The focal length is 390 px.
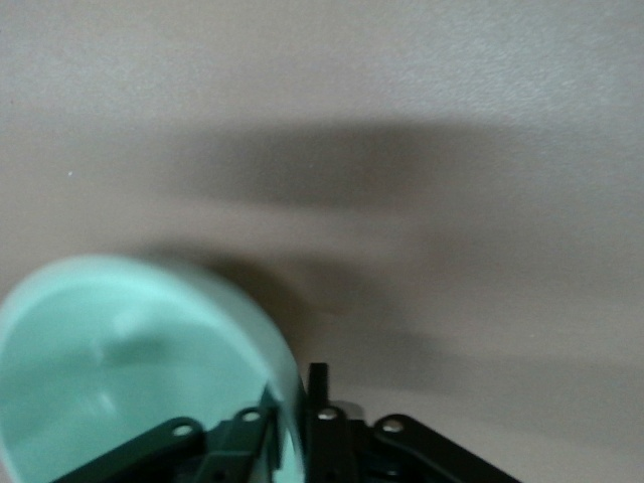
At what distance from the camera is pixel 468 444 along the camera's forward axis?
17.0 cm

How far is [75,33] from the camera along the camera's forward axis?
164 mm

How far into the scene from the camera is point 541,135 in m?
0.129

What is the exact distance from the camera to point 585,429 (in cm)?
15.4

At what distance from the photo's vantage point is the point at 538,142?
0.130m

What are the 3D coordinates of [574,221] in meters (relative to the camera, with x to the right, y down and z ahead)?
(0.087, -0.007, 0.134)

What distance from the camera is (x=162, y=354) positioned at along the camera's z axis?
189 millimetres

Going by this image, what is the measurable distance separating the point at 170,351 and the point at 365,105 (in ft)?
0.472

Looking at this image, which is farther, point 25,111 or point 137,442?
point 25,111

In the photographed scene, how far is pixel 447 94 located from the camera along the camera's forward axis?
13.4 cm

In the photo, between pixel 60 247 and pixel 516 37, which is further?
pixel 60 247

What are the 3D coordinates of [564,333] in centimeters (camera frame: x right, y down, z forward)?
(9.1, 3.4, 14.6)

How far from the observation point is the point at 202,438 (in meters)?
0.113

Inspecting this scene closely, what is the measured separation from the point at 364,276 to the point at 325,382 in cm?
4.5

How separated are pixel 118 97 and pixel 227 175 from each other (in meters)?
0.060

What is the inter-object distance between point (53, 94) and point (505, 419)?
245mm

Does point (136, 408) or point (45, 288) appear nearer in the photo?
point (45, 288)

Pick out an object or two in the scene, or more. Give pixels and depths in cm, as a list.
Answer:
- green bowl (121,372): 18.7 cm
